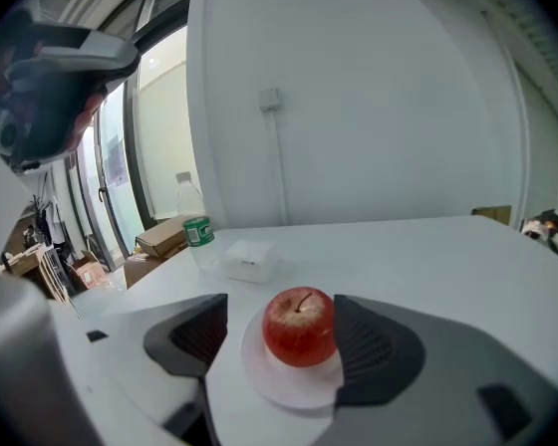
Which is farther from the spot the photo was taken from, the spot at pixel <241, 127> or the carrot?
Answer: There isn't a carrot in this view.
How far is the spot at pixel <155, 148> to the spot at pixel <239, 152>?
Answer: 90.2 centimeters
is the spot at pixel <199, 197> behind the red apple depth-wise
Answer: yes
